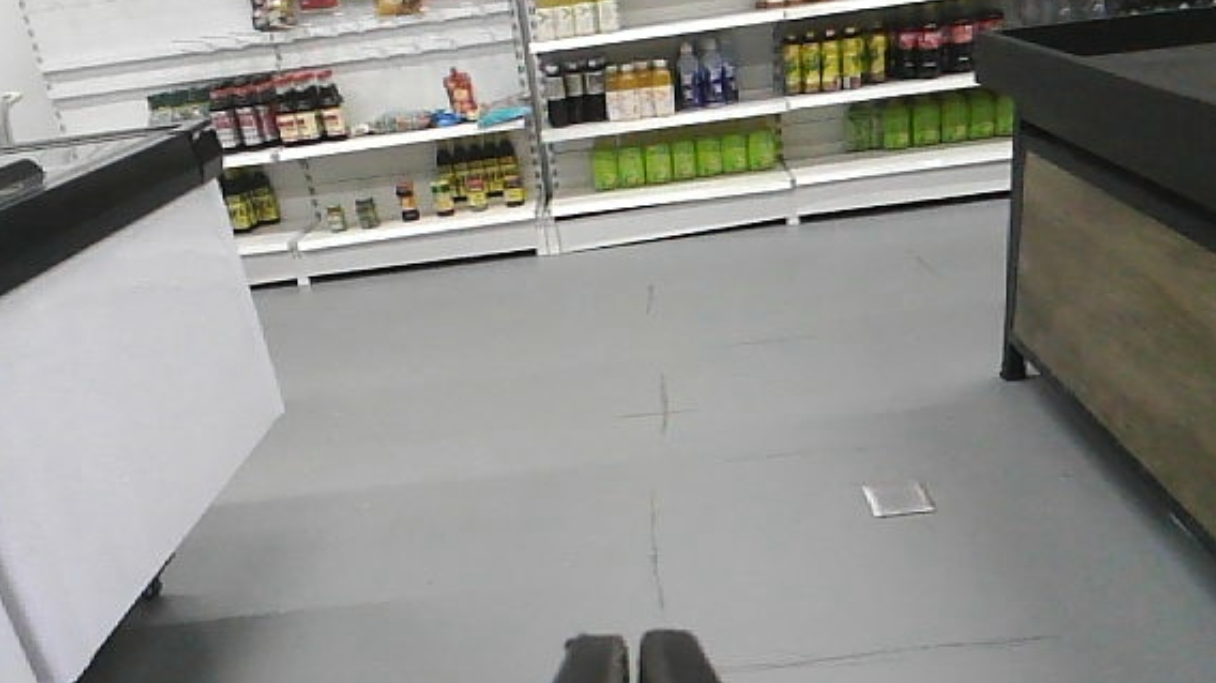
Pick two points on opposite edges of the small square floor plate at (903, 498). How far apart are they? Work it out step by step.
Real span ≈ 11.9 cm
Edges: (867, 501), (931, 496)
Span in pixels = sqrt((931 - 867)^2 + (501 - 496)^2) = 64 px
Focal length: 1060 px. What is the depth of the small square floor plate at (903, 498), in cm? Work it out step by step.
Depth = focal length * real span / span in pixels = 1060 * 11.9 / 64 = 197.1 cm
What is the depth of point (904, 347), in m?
2.694
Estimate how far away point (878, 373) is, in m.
2.564
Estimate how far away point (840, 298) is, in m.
3.086
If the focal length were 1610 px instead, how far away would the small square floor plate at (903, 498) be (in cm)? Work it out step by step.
Depth = focal length * real span / span in pixels = 1610 * 11.9 / 64 = 299.4 cm
